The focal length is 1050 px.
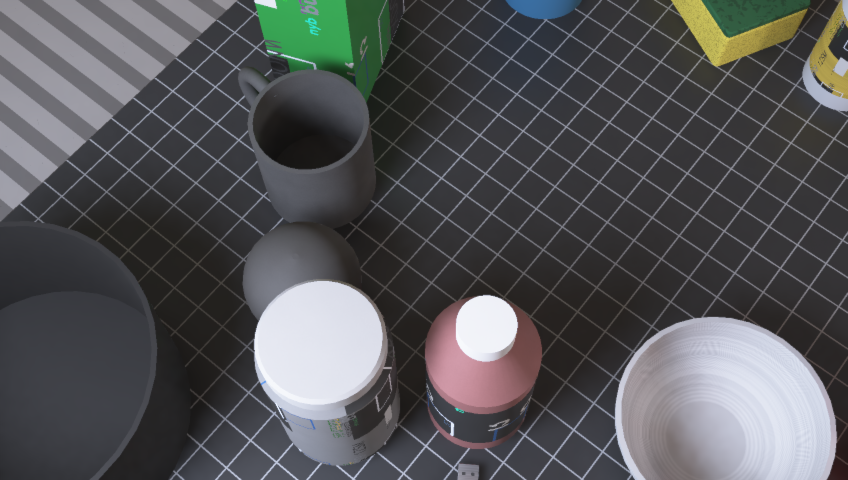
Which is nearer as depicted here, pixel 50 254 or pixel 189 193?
pixel 50 254

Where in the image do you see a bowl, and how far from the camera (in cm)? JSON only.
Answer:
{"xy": [723, 407], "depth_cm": 62.5}

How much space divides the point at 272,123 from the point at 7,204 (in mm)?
871

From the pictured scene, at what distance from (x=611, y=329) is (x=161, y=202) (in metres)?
0.303

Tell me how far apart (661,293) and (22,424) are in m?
0.398

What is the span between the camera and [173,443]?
60.0 centimetres

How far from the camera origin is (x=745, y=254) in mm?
670

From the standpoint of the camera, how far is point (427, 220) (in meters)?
0.683

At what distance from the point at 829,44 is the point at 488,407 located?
0.343 meters

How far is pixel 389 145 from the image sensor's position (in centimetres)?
70.7

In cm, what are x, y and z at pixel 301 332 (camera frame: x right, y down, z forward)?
(-6.0, 4.6, 51.5)

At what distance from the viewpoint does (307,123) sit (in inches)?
27.20

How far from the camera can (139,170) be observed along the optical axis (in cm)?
70.1

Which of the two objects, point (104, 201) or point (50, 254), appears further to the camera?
point (104, 201)

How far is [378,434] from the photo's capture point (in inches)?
22.99

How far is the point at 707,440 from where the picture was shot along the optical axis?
2.024 feet

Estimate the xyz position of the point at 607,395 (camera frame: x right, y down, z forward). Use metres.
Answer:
(0.111, 0.094, 0.633)

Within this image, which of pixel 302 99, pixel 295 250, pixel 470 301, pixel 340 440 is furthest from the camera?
pixel 302 99

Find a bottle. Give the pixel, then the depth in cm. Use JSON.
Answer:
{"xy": [481, 370], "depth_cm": 52.4}
